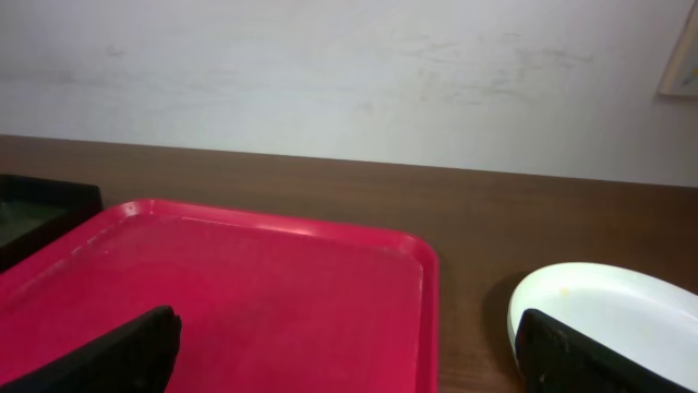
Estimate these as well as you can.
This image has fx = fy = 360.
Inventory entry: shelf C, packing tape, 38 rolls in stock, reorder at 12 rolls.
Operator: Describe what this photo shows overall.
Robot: A dark brown table stands against a pale, slightly scuffed wall. On it are a large pinkish-red tray, a white plate on the right and part of a black container on the left. Two dark gripper fingers reach in from the bottom of the view.
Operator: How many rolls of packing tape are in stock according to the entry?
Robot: There are 38 rolls of packing tape in stock.
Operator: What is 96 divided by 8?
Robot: It is 12.
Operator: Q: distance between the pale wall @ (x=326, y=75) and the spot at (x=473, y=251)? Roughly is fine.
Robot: 0.36 metres
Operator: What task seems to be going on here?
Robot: The gripper is open over a table with a tray and a plate, but nothing is being held, so the exact task isn't clear.
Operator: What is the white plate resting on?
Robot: The white plate is resting on the dark brown table, to the right of the red tray.
